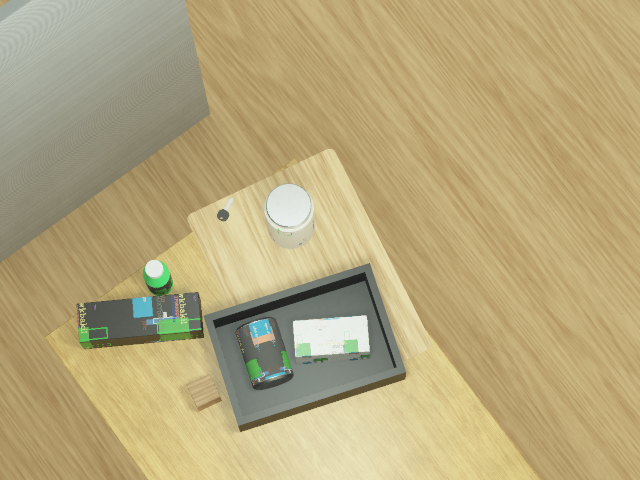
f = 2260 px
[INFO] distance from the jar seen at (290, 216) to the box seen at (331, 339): 0.22 meters
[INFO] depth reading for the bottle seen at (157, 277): 3.85 meters
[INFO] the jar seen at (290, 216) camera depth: 3.83 meters
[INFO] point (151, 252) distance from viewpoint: 4.68 meters
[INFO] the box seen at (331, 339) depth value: 3.85 meters
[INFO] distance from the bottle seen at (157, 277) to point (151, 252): 0.83 meters
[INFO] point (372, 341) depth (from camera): 3.93 meters
